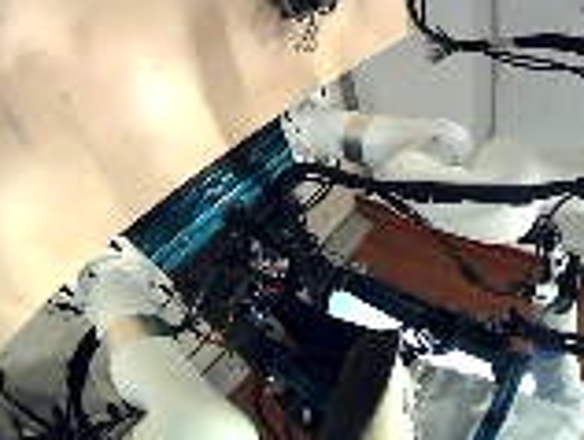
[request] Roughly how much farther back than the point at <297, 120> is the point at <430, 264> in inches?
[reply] 41.0
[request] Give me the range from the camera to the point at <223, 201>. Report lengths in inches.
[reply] 19.6
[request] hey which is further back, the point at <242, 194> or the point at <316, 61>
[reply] point at <242, 194>
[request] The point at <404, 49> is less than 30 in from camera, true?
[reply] No
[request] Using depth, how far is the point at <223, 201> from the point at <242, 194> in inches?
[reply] 1.5
